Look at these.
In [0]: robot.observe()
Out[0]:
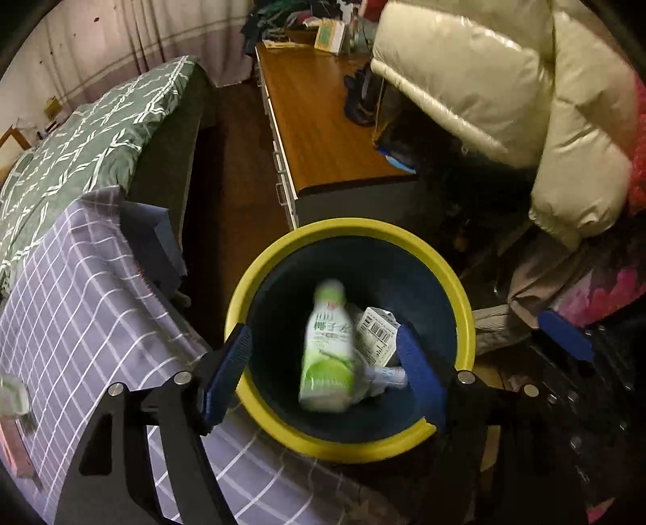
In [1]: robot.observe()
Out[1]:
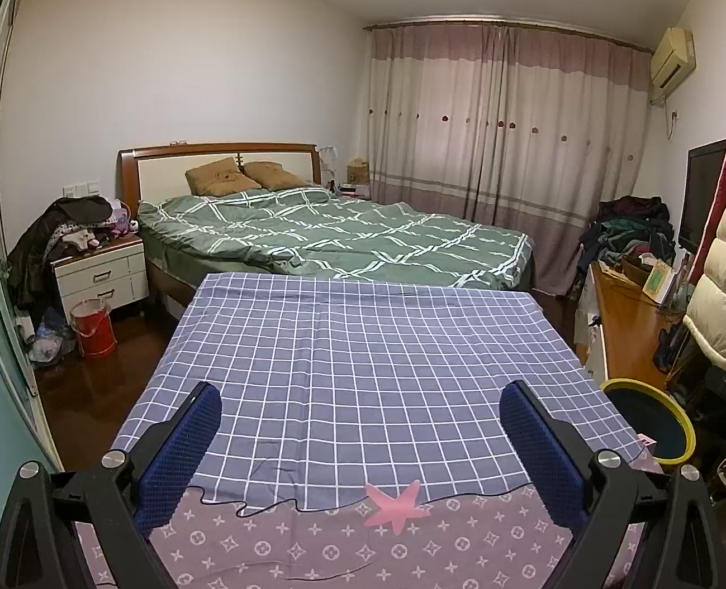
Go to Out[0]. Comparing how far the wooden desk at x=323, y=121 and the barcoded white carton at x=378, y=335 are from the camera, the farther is the wooden desk.
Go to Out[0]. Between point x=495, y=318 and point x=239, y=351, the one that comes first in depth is point x=239, y=351.
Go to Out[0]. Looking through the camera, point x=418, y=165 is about 0.404 m away.
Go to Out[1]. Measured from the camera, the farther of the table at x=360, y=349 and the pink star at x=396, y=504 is the table.
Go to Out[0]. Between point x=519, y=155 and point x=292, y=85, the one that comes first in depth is point x=519, y=155.
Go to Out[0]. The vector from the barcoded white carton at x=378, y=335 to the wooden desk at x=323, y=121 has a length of 0.535 m.
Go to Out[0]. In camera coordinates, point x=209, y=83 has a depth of 1.404 m.
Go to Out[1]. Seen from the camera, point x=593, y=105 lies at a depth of 2.166 m.
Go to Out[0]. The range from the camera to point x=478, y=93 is 0.145 m.
